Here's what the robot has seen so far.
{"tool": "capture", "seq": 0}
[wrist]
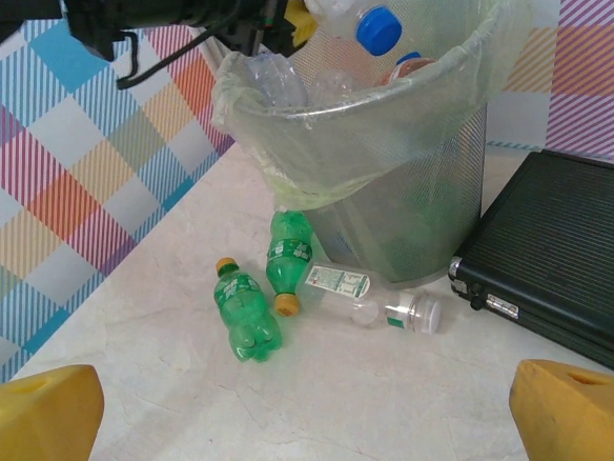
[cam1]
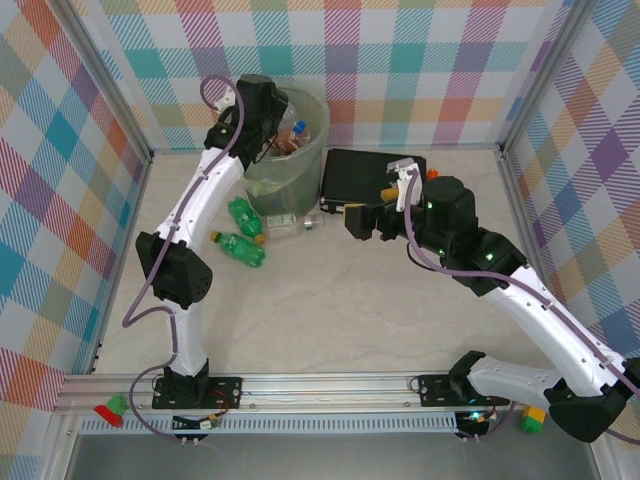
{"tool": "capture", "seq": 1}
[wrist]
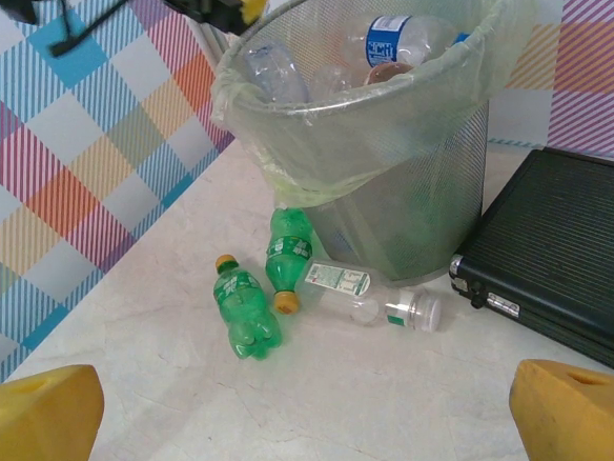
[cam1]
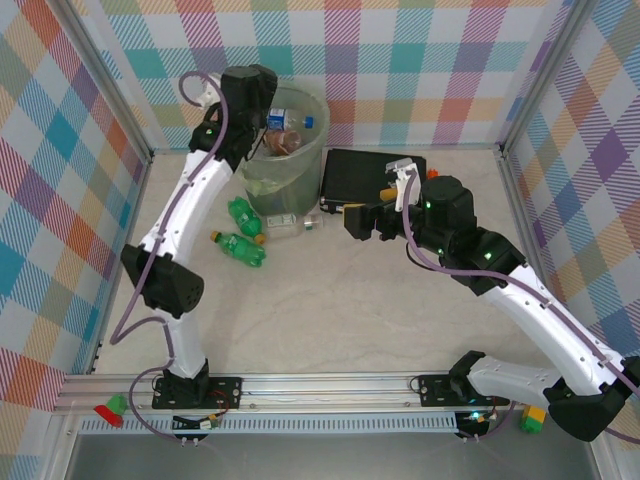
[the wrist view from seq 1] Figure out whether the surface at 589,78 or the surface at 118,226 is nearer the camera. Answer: The nearer one is the surface at 589,78.
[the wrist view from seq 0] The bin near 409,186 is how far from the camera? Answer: Roughly 381 millimeters from the viewpoint.
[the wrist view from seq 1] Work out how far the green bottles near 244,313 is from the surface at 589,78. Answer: approx 505 millimeters
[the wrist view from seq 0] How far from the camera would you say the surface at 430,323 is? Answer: About 431 millimeters.
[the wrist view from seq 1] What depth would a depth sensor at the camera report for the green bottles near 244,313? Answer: Approximately 497 millimeters.
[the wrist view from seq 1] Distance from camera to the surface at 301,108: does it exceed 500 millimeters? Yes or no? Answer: No
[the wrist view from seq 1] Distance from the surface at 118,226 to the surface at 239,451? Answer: It's about 504 millimeters.
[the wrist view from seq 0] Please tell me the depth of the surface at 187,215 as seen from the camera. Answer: 762 millimeters or so.
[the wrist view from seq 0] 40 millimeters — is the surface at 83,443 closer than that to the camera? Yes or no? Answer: No
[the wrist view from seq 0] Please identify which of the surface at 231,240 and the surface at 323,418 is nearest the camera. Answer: Should be the surface at 323,418.
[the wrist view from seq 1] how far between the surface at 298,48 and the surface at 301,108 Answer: Approximately 219 millimeters.
